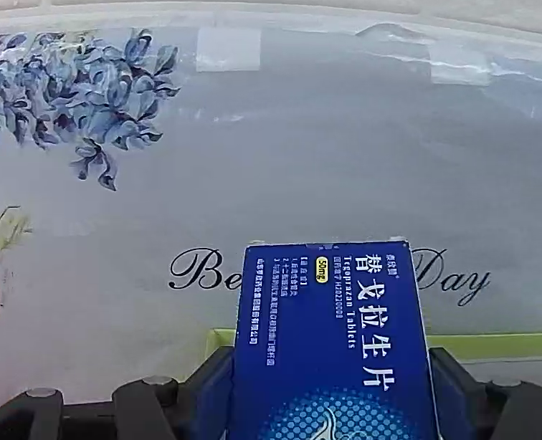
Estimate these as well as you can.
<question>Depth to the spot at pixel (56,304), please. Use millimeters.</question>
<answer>I'd estimate 286 millimeters.</answer>
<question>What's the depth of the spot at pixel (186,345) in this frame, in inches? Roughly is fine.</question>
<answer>It's roughly 12 inches from the lens.</answer>
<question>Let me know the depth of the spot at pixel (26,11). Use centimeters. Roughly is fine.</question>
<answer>Somewhere near 24 centimeters.</answer>
